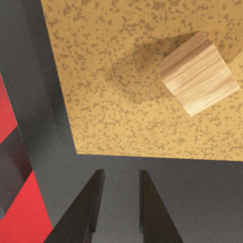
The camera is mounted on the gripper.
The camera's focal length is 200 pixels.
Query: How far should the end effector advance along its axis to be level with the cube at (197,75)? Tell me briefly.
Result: Approximately 0.043 m.
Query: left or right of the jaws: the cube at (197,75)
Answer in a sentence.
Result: For the cube at (197,75), it's right.
